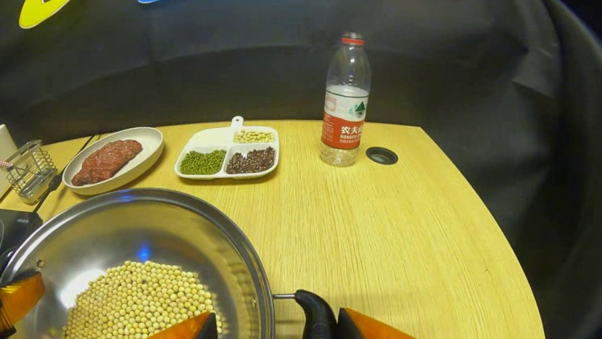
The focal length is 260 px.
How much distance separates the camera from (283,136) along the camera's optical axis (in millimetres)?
479

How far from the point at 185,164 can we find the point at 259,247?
0.207 metres

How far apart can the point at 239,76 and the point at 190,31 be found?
0.492 feet

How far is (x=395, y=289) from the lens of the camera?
0.213 meters

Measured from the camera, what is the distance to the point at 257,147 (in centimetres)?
41.3

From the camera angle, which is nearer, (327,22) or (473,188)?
(327,22)

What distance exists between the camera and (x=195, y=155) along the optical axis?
0.398 metres

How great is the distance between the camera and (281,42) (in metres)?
0.435

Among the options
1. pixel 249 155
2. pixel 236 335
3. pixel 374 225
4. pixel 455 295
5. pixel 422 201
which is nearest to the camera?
pixel 236 335

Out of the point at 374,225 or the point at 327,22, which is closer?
the point at 374,225

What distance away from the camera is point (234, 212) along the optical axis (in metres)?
0.305

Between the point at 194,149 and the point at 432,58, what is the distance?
50.6 centimetres

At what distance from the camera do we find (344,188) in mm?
350

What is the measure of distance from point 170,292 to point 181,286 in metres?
0.013

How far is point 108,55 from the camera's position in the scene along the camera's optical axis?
1.297ft

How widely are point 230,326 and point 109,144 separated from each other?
0.431 m

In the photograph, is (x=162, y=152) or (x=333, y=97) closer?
(x=333, y=97)

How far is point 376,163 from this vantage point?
1.345 ft

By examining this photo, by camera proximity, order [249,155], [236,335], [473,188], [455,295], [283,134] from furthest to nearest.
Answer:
1. [473,188]
2. [283,134]
3. [249,155]
4. [455,295]
5. [236,335]

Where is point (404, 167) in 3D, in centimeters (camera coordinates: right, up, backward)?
(17.0, 0.8, -40.3)

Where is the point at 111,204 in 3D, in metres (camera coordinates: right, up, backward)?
(-0.185, -0.031, -0.203)

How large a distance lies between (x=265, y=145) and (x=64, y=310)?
38.3 cm

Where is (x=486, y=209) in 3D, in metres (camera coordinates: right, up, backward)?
(0.286, -0.053, -0.319)
